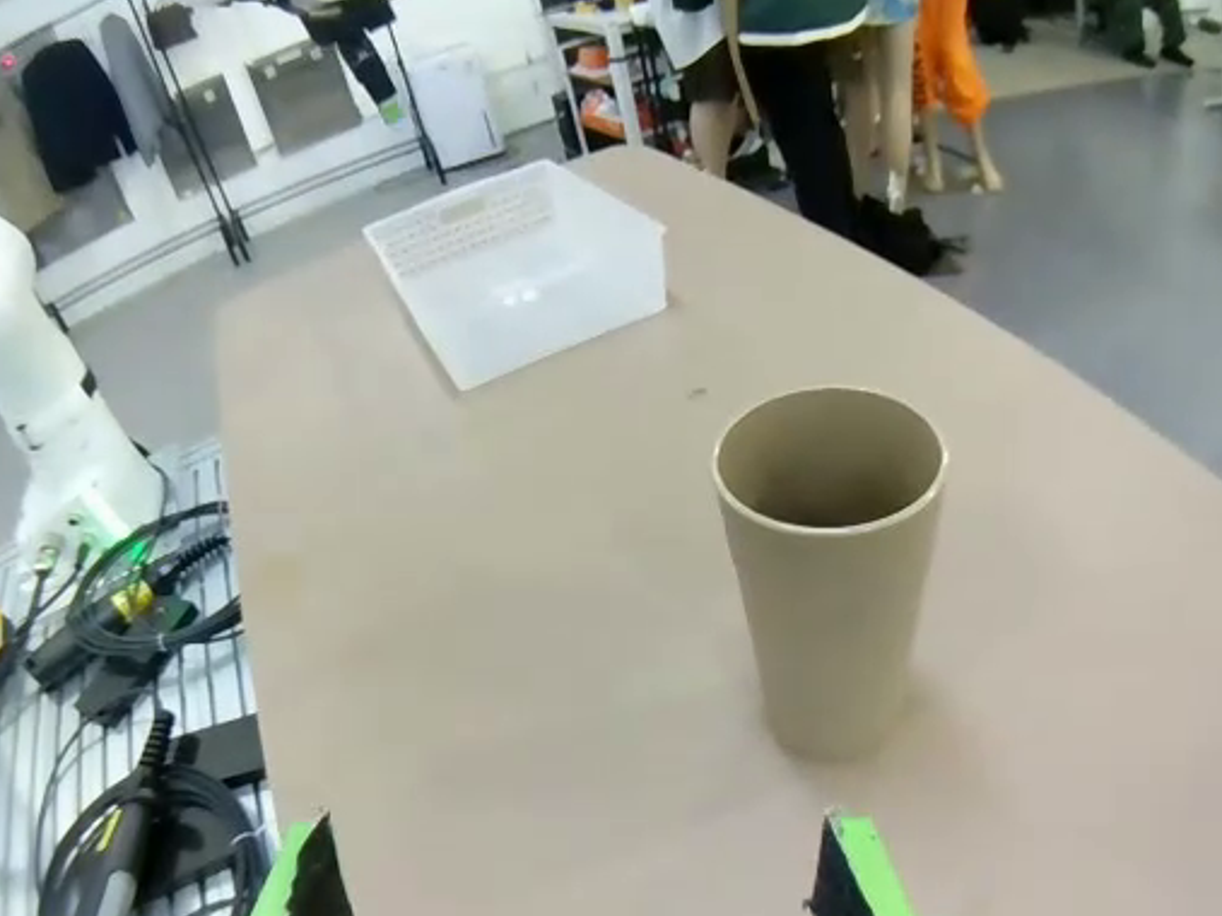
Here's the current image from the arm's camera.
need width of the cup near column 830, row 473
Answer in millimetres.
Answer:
Around 73 millimetres.
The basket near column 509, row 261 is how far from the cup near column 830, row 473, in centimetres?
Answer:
Around 60.8 centimetres.
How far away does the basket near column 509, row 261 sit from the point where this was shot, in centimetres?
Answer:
Around 86.0 centimetres.
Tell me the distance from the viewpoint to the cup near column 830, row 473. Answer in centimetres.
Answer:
Around 35.2 centimetres.
